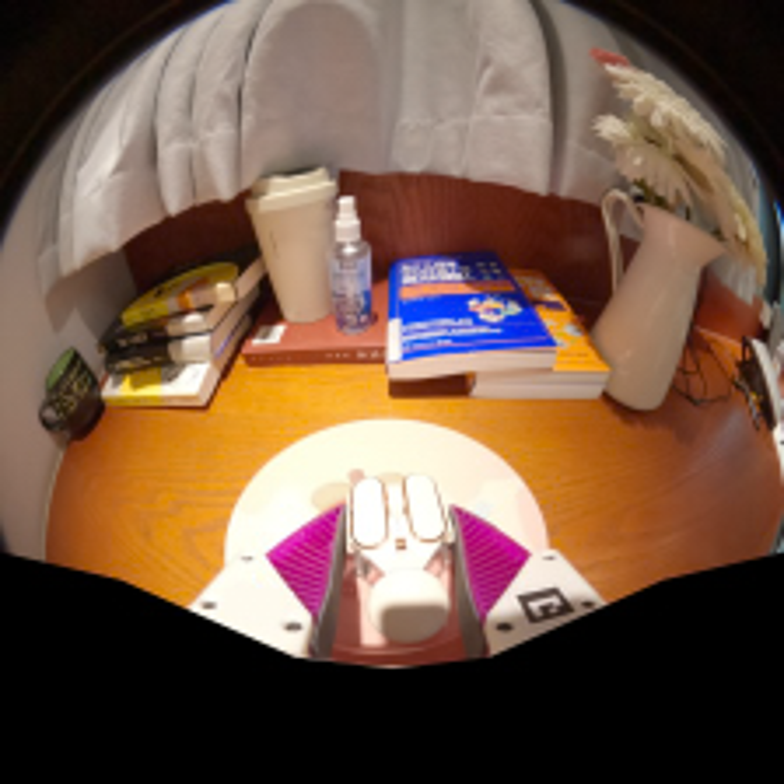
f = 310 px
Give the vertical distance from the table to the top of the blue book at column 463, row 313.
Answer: Its top is 6.3 cm up.
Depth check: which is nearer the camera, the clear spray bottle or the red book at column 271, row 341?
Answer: The nearer one is the clear spray bottle.
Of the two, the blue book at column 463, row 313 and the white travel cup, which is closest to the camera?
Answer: Should be the white travel cup.
